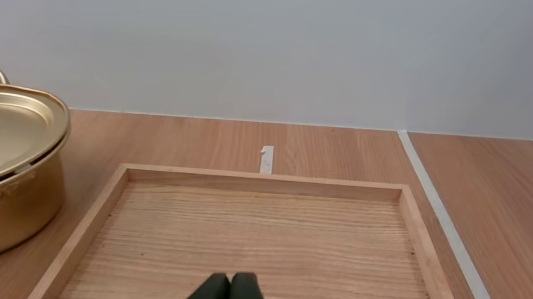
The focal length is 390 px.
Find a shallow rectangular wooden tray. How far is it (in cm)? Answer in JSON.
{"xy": [254, 241], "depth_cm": 30.1}
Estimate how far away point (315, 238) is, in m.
0.307
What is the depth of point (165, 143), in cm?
43.0
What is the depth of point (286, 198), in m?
0.346
